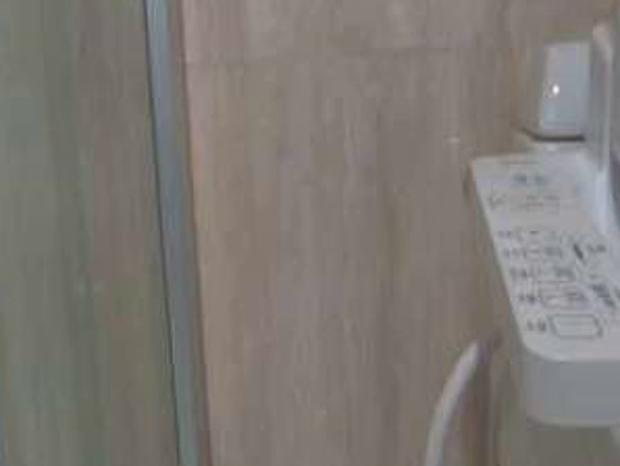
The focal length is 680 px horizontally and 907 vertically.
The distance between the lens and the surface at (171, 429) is 31 inches.
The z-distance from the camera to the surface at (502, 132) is 29 inches.
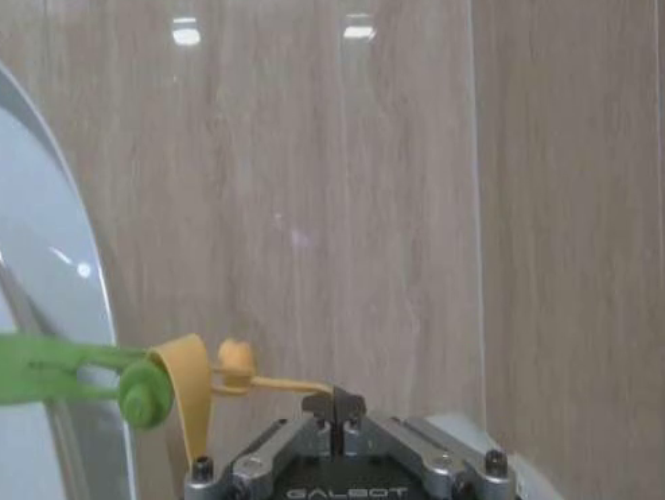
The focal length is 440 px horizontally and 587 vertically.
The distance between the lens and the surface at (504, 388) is 20 inches.
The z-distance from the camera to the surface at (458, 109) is 21 inches.
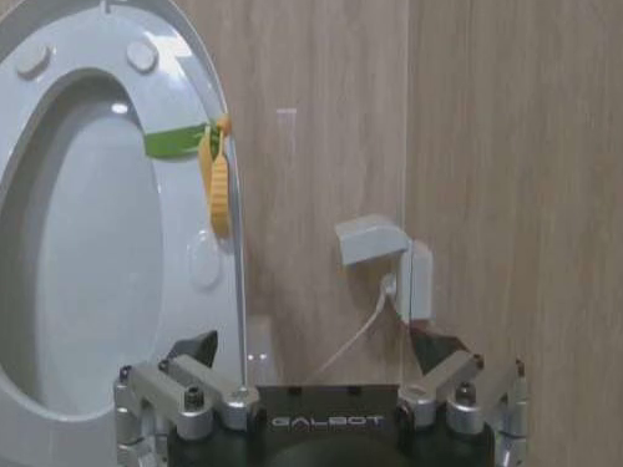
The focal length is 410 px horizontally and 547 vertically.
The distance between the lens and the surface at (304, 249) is 31 inches.
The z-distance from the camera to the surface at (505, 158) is 21 inches.
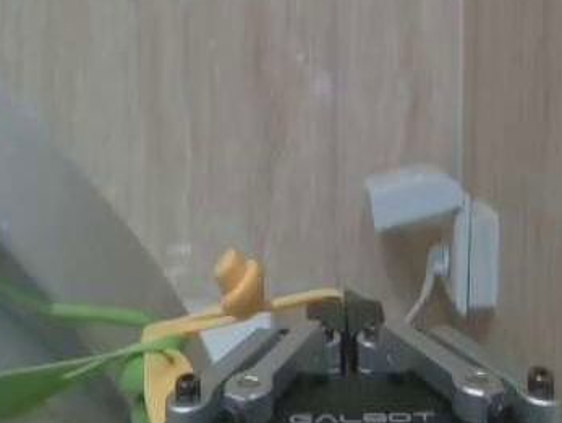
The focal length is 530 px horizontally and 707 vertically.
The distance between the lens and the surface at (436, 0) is 26 inches.
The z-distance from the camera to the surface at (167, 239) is 27 inches.
